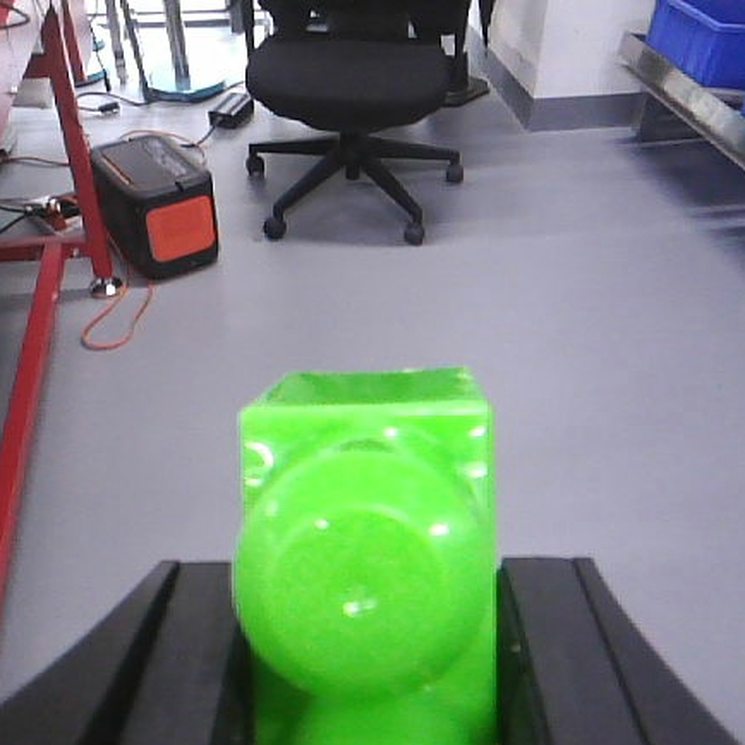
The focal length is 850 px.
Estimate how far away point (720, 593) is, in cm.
142.6
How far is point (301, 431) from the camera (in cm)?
10.5
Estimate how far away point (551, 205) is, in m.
2.437
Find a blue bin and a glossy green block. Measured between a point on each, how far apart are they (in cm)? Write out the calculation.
Blue bin: pixel (711, 38), depth ~ 214.2 cm
Glossy green block: pixel (364, 570), depth ~ 8.7 cm
Difference in the image plane ~ 123.8 cm
Depth difference = 214.2 - 8.7 = 205.5 cm
Distance = sqrt(difference in the image plane**2 + depth difference**2) = sqrt(123.8**2 + 205.5**2) = 239.9 cm
